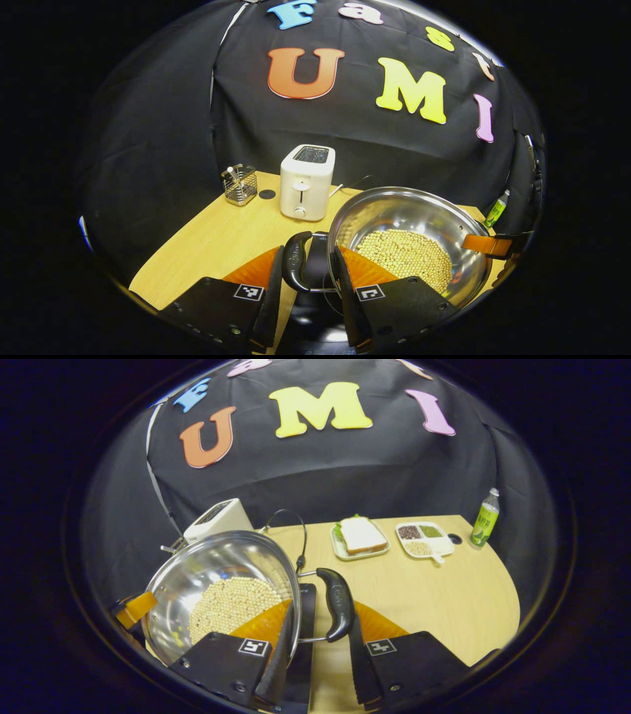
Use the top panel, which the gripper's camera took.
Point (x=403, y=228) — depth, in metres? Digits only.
0.244
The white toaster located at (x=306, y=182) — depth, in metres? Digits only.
0.353
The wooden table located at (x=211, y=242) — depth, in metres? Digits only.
0.268
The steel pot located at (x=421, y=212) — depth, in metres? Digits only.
0.243
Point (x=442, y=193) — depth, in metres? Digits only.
0.648
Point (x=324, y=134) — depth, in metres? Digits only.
0.633
